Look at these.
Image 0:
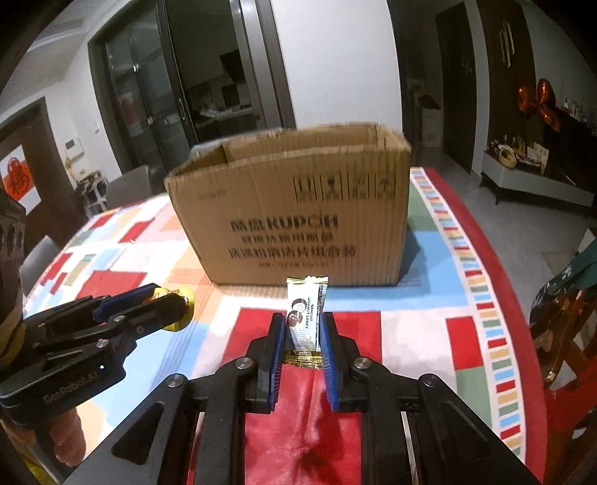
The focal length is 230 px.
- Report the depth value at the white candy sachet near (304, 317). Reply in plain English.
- Maybe 4.9 inches.
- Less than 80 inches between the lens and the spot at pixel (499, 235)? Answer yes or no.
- Yes.
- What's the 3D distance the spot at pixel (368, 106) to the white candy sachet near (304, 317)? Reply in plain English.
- Roughly 49.7 inches in a straight line.
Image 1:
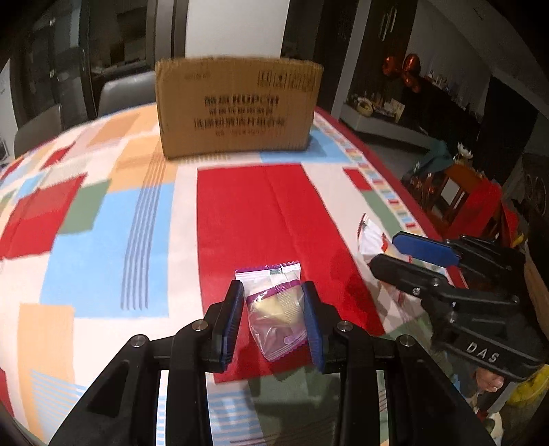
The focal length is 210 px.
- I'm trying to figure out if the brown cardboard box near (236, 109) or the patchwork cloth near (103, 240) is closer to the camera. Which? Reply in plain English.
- The patchwork cloth, I think.
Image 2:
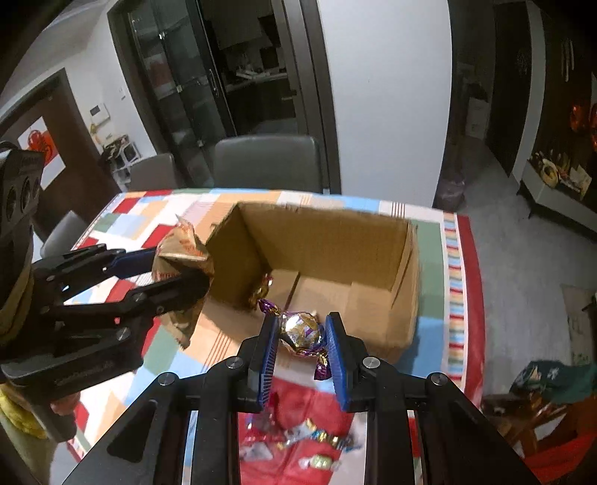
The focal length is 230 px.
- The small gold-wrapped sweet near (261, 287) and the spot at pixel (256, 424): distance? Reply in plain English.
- 8.6 inches
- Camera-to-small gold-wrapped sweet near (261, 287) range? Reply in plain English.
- Depth: 15.0 inches.
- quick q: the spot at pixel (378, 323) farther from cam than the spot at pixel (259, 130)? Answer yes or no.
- No.
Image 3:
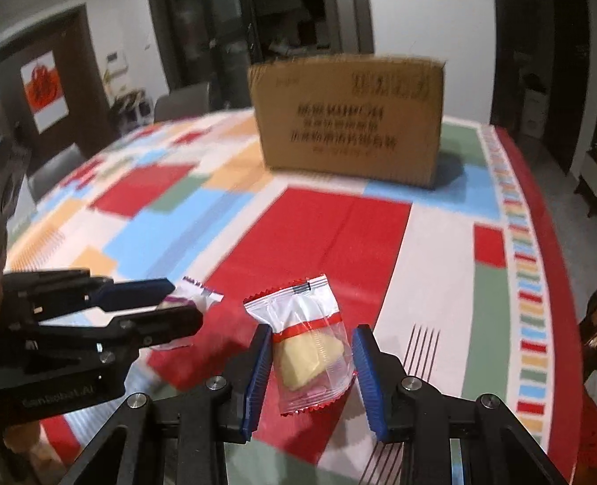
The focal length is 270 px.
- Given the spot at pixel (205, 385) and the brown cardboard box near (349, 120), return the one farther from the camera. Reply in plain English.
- The brown cardboard box near (349, 120) is the farther one.
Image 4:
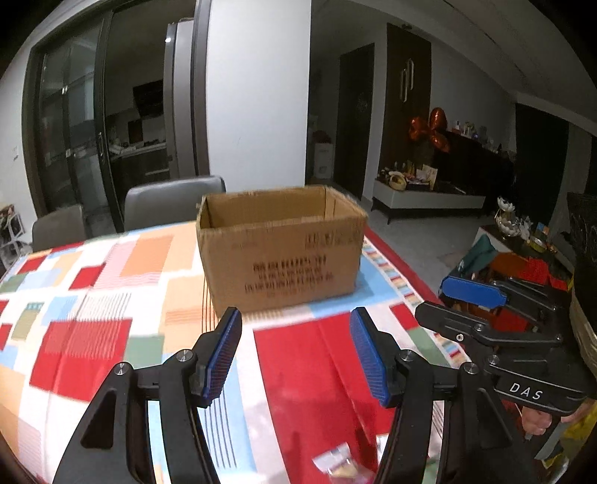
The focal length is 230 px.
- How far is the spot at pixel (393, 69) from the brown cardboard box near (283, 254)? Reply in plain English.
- Just about 102.4 inches.
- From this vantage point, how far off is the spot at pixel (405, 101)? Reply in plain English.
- 73.9 inches, roughly.
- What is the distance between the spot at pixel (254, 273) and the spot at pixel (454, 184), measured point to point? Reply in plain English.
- About 131.1 inches.
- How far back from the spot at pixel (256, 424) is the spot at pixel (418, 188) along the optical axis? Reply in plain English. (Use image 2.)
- 38.6 inches farther.
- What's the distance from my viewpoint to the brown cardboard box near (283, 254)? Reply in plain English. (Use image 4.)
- Roughly 11.9 inches from the viewpoint.
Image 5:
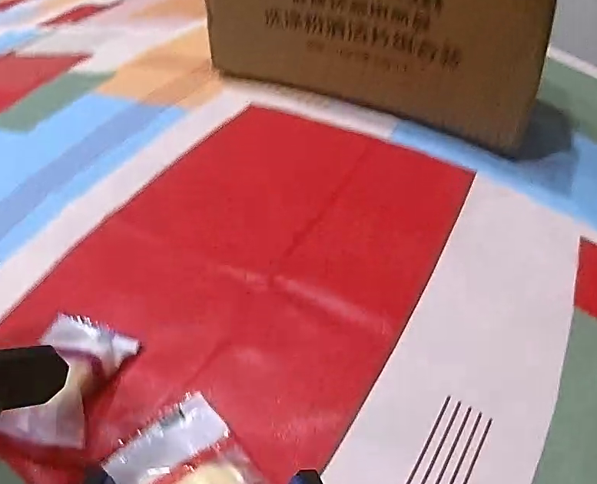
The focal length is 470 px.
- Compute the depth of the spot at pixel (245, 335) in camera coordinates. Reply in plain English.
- About 7.3 inches.
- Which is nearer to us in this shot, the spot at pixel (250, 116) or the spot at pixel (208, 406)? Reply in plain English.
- I'd say the spot at pixel (208, 406).
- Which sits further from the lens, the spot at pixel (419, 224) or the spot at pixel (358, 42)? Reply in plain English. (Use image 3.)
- The spot at pixel (358, 42) is farther.
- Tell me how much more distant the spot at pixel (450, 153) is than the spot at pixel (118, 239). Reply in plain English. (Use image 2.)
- By about 30.3 inches.
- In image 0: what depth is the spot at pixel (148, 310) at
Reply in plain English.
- About 4.4 inches from the camera.
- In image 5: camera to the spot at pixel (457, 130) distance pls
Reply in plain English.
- It's roughly 11.7 inches from the lens.
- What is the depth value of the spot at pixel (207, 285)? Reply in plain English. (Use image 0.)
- About 11.8 inches.
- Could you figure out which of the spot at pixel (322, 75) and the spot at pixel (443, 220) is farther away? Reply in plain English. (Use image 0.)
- The spot at pixel (322, 75) lies farther out.
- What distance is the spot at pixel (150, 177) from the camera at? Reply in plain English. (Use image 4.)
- I'd estimate 108.7 inches.
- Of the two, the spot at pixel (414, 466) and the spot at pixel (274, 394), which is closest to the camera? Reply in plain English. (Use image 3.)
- I'd say the spot at pixel (414, 466).
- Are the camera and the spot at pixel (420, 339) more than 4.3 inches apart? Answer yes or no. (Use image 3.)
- Yes.
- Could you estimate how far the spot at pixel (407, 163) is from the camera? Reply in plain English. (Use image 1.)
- The depth is 84.6 inches.
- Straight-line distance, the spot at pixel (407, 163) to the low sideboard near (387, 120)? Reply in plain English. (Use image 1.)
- It comes to 23.6 inches.
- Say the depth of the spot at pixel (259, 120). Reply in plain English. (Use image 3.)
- 13.3 inches from the camera.
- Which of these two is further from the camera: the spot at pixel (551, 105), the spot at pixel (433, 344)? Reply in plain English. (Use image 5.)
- The spot at pixel (551, 105) is farther.
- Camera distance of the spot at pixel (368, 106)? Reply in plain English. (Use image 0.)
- It's 39.4 inches away.
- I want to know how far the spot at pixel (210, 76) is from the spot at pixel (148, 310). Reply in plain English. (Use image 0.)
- It comes to 156.5 inches.
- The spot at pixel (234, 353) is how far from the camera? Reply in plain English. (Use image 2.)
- It's about 12.7 inches away.
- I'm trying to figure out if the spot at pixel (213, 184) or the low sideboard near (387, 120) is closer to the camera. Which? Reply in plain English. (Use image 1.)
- Looks like the spot at pixel (213, 184).
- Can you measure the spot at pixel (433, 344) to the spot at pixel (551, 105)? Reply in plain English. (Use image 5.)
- Roughly 12.2 inches in a straight line.
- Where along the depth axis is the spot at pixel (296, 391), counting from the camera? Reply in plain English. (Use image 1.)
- 5.1 inches from the camera.
